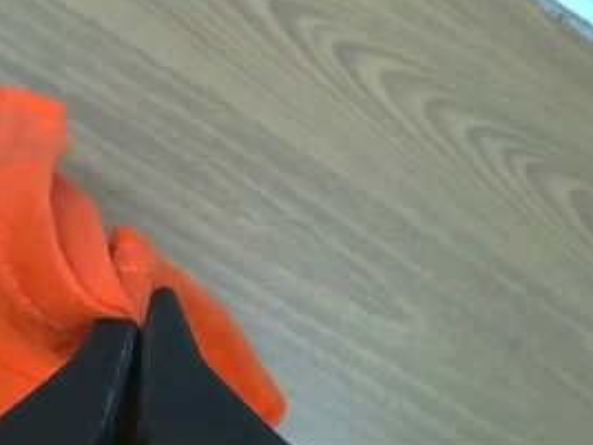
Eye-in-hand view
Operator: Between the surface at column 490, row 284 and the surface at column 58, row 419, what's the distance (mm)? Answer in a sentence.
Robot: The real-world distance between the surface at column 490, row 284 and the surface at column 58, row 419 is approximately 270 mm.
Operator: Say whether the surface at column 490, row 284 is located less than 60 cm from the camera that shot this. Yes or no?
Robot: Yes.
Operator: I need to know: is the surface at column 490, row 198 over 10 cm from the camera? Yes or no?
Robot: Yes.
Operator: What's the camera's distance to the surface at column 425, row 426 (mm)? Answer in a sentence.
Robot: The depth of the surface at column 425, row 426 is 327 mm.
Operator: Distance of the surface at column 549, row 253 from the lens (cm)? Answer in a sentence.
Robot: The surface at column 549, row 253 appears at a camera distance of 35.1 cm.
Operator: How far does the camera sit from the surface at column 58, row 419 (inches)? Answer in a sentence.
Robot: In this image, the depth of the surface at column 58, row 419 is roughly 3.5 in.
